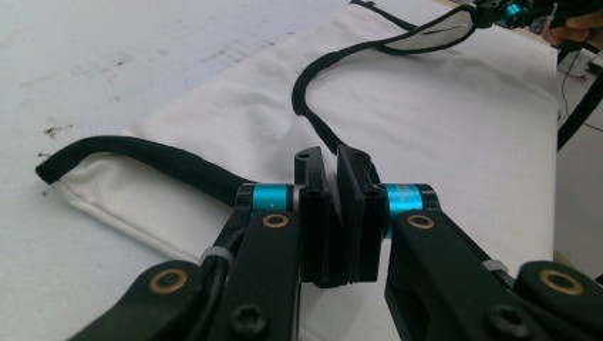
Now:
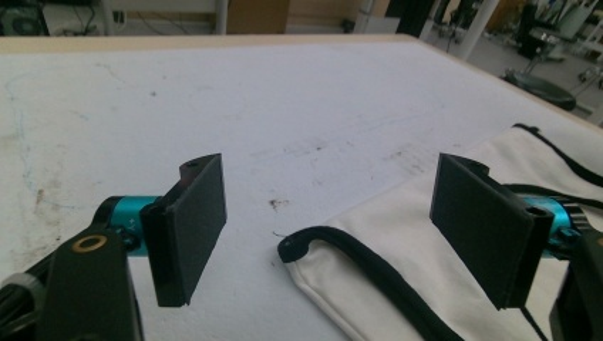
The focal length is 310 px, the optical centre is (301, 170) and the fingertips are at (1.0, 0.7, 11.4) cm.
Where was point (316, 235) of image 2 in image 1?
[88, 148]
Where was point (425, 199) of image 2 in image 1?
[238, 87]
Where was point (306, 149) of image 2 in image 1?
[103, 67]
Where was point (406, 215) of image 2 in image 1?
[213, 106]
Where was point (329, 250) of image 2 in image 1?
[112, 160]
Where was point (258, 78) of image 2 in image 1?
out of view
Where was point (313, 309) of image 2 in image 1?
[95, 224]
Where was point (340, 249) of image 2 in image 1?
[126, 155]
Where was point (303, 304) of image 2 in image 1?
[83, 223]
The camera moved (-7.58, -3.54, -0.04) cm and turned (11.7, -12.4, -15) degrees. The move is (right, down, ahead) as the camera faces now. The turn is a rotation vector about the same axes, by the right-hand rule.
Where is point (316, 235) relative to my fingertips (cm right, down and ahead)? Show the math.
Same point in image 1: (88, 148)
Lens distortion: small
Corrected for the turn = (88, 148) rotated by (-11.7, 12.4, 15) degrees = (179, 170)
Disparity in x = 179 - 316 = -137 px
Pixels from centre = 179 - 301 = -122 px
Depth = (focal length × move right - pixels from centre × move ahead) / disparity = (310 × (-7.58) - (-122) × (-0.04)) / (-137) = (-2349.8 - 4.88) / (-137) = -2354.68 / (-137) = 17.2 cm
Right of the camera = (x - centre x) × depth / focal length = (316 - 301) × 17.2 / 310 = 0.8 cm
Down from the camera = (y - centre y) × depth / focal length = (235 - 170) × 17.2 / 310 = 3.6 cm
From the fingertips = (right, down, depth) - fingertips = (0.8, 3.6, 17.2) - (1.0, 0.7, 11.4) = (-0.2, 2.9, 5.8) cm
Between the fingers? no
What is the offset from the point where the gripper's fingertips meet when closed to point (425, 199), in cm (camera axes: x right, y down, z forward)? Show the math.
Same point in image 1: (238, 87)
Lens distortion: small
Corrected for the turn = (238, 87) rotated by (-11.7, 12.4, 15) degrees = (321, 148)
Disparity in x = 321 - 425 = -104 px
Pixels from centre = 321 - 301 = 20 px
Depth = (focal length × move right - pixels from centre × move ahead) / disparity = (310 × (-7.58) - 20 × (-0.04)) / (-104) = (-2349.8 - (-0.8)) / (-104) = -2349 / (-104) = 22.6 cm
Right of the camera = (x - centre x) × depth / focal length = (425 - 301) × 22.6 / 310 = 9.0 cm
Down from the camera = (y - centre y) × depth / focal length = (199 - 170) × 22.6 / 310 = 2.1 cm
From the fingertips = (right, down, depth) - fingertips = (9.0, 2.1, 22.6) - (1.0, 0.7, 11.4) = (8.0, 1.4, 11.2) cm
Between the fingers? no
